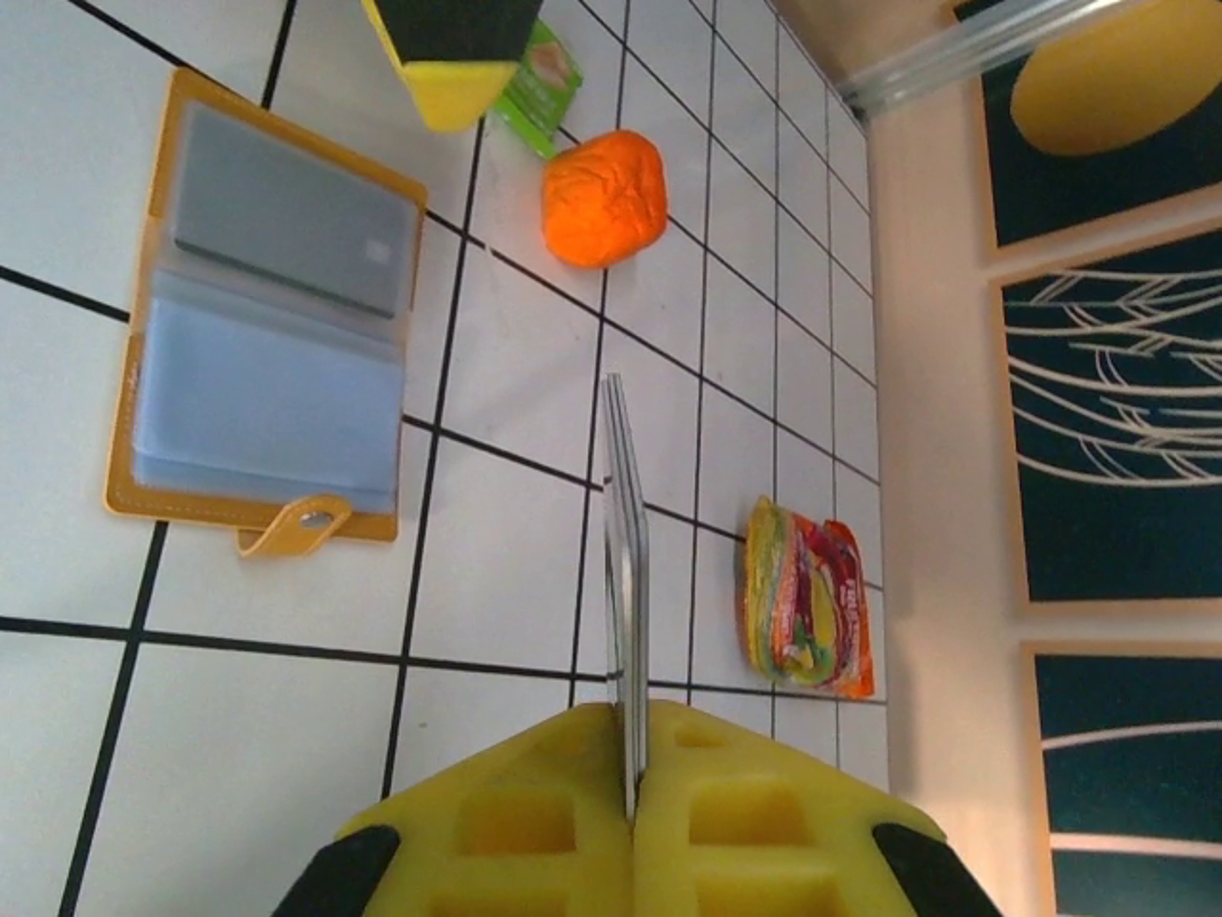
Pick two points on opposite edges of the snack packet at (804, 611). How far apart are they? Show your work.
Actual size ≈ 10.9 cm
Edge pixels: (796, 515), (811, 685)
Size in pixels = √((811 - 796)² + (685 - 515)²) = 171 px
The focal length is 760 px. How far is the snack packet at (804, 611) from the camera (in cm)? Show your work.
Depth = focal length · actual size / size in pixels = 760 · 10.9 / 171 = 48.4 cm
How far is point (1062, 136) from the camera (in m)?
0.731
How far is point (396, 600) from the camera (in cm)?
30.6
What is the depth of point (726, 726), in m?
0.081
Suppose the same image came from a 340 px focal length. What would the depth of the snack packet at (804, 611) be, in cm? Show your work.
Depth = focal length · actual size / size in pixels = 340 · 10.9 / 171 = 21.7 cm
